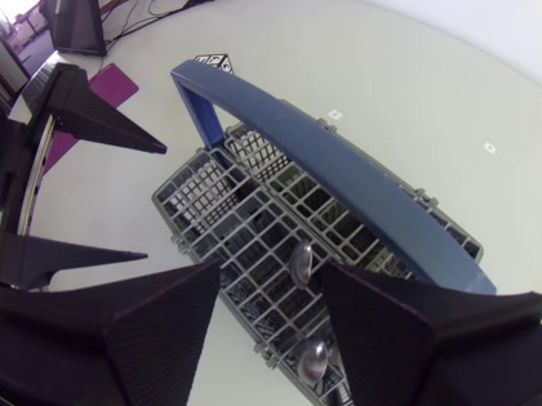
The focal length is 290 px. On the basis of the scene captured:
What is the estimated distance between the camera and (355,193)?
0.10 m

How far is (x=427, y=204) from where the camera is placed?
18.7 cm

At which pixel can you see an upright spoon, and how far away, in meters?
[302,264], 0.171 meters

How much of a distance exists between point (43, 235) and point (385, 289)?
1.789 feet

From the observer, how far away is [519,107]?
345mm

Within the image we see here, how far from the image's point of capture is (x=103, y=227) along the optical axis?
0.38 metres

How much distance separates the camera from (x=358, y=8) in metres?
0.56

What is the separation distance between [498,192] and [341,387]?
1.024 feet

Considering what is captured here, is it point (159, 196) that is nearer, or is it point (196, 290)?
point (196, 290)

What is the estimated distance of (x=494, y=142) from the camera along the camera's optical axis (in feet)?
1.07

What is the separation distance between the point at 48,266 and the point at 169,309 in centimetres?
11.2

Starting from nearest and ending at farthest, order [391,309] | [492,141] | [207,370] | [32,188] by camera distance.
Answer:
[391,309], [32,188], [207,370], [492,141]

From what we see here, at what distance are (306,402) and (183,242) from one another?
0.19 meters

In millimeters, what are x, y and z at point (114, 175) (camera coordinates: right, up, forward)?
(-255, 42, 427)

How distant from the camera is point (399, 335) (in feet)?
0.18

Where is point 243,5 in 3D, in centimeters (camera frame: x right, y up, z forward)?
(-7.7, 53.4, 66.4)

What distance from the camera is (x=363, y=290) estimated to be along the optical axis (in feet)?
0.26

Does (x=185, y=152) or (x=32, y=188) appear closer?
(x=32, y=188)
